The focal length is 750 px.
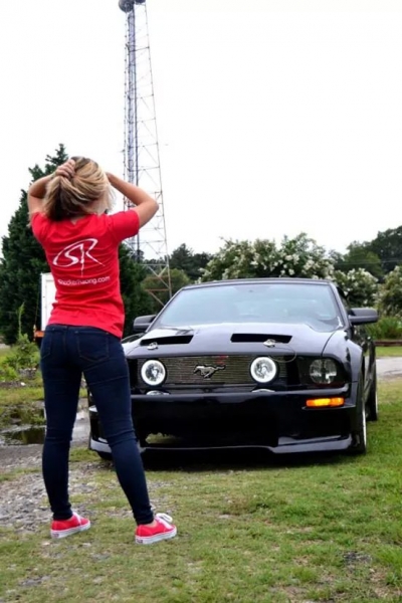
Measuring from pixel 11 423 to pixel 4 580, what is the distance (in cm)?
592

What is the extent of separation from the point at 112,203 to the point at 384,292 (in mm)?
37588

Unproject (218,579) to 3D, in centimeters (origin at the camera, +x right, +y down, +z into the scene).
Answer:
(7, 103, 277)

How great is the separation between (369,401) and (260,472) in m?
2.57

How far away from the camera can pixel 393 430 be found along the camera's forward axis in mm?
6379

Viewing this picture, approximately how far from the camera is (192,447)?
494 centimetres

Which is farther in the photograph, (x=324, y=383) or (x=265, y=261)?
(x=265, y=261)

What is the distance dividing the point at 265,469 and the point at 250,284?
84.9 inches

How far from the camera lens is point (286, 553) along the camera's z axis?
3.02 meters

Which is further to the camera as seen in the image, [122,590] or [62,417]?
[62,417]

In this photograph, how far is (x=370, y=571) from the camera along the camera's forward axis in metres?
2.79

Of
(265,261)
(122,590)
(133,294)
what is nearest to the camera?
(122,590)

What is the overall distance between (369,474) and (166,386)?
1.44 metres

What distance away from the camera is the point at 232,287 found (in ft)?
21.8

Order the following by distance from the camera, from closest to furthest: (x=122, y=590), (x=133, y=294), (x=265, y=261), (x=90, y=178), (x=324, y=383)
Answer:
(x=122, y=590), (x=90, y=178), (x=324, y=383), (x=133, y=294), (x=265, y=261)

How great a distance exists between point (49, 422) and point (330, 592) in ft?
4.90

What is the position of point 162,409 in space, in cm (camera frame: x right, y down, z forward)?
(-25, 71, 491)

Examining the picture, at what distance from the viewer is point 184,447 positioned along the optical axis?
496cm

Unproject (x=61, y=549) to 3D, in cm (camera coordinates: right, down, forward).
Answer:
(-61, 108, 327)

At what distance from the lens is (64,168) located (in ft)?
10.8

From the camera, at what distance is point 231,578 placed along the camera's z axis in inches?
109

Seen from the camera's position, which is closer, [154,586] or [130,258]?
[154,586]

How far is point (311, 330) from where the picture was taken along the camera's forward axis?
5.33m
